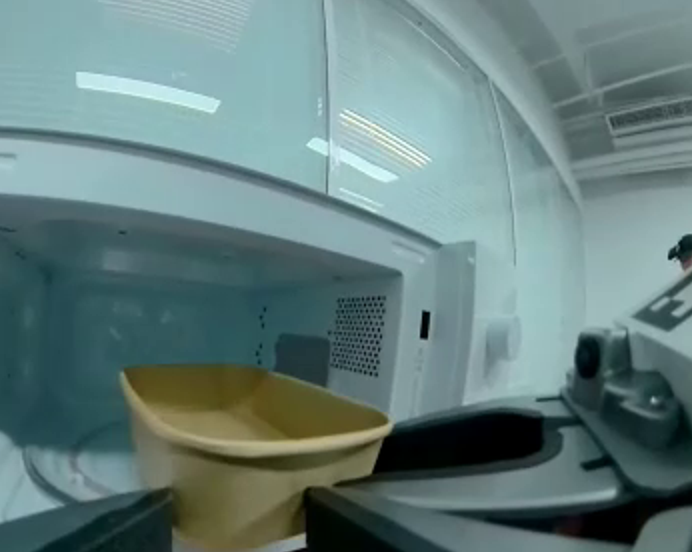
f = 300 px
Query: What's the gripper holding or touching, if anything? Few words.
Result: a tan open-topped container
Query: What depth does the camera see the spot at (397,491) at (centimetres)? Tell me briefly.
Result: 9.5 centimeters from the camera.
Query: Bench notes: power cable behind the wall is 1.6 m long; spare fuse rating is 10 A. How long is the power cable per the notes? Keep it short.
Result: 1.6 m
Query: Is it the spot at (219,411) or the spot at (89,157) that's closer to the camera? Answer in a sentence.
Result: The spot at (89,157) is closer to the camera.
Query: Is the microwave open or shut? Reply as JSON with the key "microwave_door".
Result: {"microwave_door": "open"}
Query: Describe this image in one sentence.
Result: A wrist-style camera view shows a gripper with a tan, open-topped container in front of an open white microwave, with glossy cabinet panels above.
Query: Is it the case that the spot at (311,543) is closer to the camera than the container at (247,429)? Reply YES or NO.
Result: YES
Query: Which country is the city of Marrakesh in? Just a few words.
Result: Morocco
